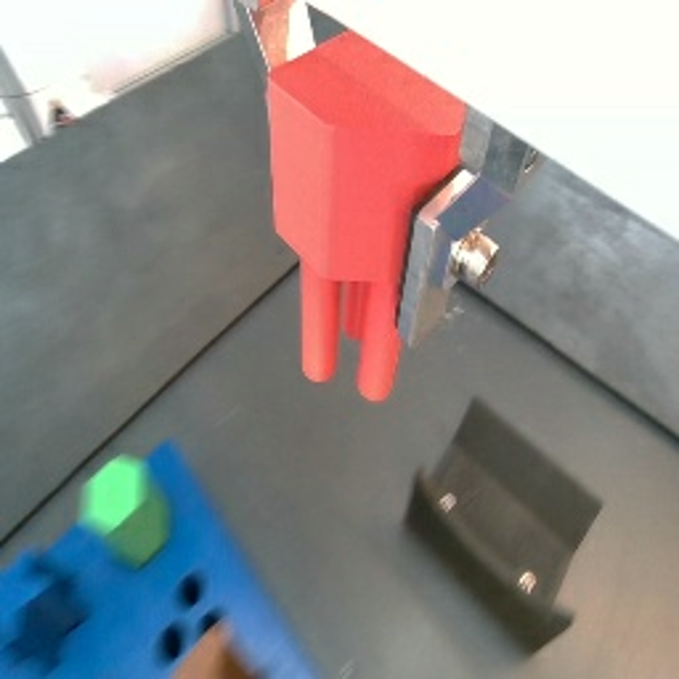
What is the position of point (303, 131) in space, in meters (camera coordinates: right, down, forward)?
(-0.008, -0.045, 0.118)

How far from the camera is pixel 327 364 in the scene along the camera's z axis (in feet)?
0.63

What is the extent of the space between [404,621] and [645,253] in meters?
0.35

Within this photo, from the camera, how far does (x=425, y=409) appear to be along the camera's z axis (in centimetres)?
42.3

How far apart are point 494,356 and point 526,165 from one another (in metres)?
0.39

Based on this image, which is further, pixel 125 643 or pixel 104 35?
pixel 104 35

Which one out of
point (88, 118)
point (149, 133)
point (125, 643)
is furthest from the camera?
point (149, 133)

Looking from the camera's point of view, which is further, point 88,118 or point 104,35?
point 104,35

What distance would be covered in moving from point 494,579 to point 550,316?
24.4cm

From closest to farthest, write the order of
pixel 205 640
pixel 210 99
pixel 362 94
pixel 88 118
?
pixel 362 94 → pixel 205 640 → pixel 88 118 → pixel 210 99

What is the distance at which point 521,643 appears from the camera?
0.31 m

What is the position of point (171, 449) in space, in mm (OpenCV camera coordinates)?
(-135, 68, 350)

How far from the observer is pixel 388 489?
38.2cm

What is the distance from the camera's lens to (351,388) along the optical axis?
0.44 m

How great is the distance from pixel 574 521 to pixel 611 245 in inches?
8.67

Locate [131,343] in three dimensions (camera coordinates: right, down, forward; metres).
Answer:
(-0.201, 0.001, 0.416)

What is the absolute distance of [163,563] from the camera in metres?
0.30

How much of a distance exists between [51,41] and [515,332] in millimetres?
576

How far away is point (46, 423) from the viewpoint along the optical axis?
1.232ft

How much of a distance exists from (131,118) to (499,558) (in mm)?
466

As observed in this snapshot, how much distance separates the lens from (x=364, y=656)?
317mm

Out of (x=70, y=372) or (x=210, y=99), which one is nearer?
(x=70, y=372)

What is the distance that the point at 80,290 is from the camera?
392mm
